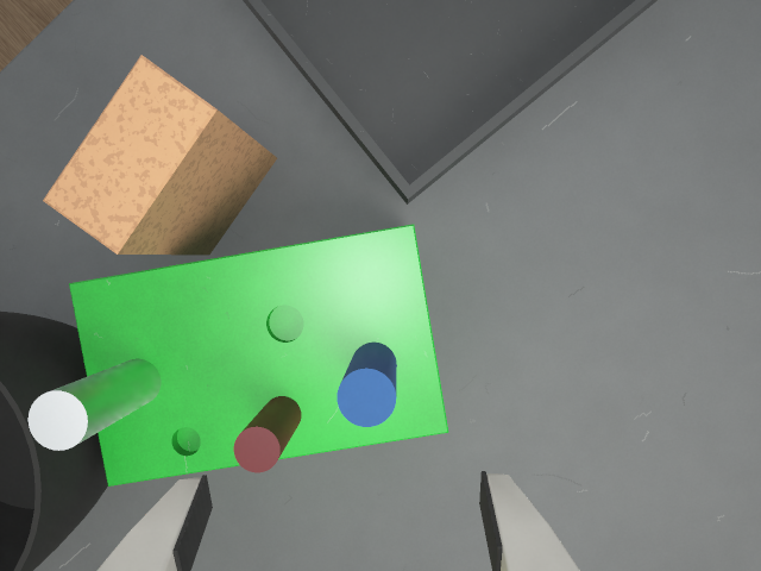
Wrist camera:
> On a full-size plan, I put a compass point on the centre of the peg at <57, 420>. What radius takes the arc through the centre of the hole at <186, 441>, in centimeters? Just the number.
2.6
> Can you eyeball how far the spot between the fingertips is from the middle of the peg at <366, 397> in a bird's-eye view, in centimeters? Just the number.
1.3
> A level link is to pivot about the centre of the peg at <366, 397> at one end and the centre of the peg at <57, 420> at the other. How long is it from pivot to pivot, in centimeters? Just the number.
7.9
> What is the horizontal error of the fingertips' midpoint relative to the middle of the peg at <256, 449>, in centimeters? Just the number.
2.8
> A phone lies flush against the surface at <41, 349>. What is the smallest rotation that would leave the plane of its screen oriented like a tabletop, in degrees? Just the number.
87
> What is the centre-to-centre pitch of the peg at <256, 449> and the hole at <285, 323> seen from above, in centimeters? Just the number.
3.0
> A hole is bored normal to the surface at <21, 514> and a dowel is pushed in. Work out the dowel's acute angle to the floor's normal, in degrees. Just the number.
76
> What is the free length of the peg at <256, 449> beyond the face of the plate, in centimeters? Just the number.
3.6
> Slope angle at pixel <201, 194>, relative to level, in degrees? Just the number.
90
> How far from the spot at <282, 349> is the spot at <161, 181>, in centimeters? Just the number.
6.6
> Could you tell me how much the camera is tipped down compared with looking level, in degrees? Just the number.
87
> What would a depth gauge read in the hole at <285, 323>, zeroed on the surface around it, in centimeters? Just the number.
0.4
